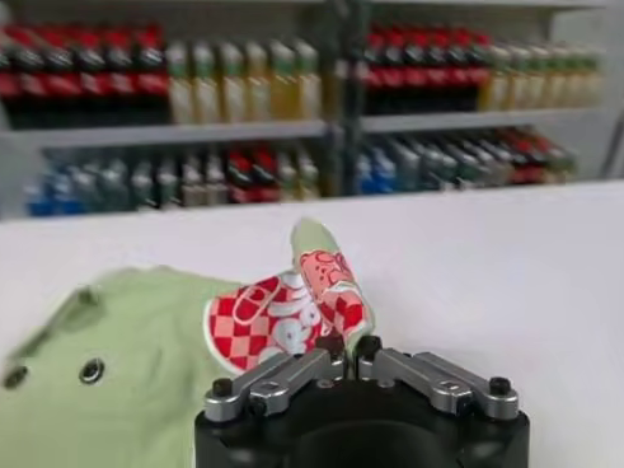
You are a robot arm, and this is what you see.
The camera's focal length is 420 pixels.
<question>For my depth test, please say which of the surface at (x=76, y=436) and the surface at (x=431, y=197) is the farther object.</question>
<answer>surface at (x=431, y=197)</answer>
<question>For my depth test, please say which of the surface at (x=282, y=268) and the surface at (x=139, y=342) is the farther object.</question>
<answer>surface at (x=282, y=268)</answer>
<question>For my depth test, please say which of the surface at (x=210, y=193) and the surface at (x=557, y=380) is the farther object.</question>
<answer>surface at (x=210, y=193)</answer>
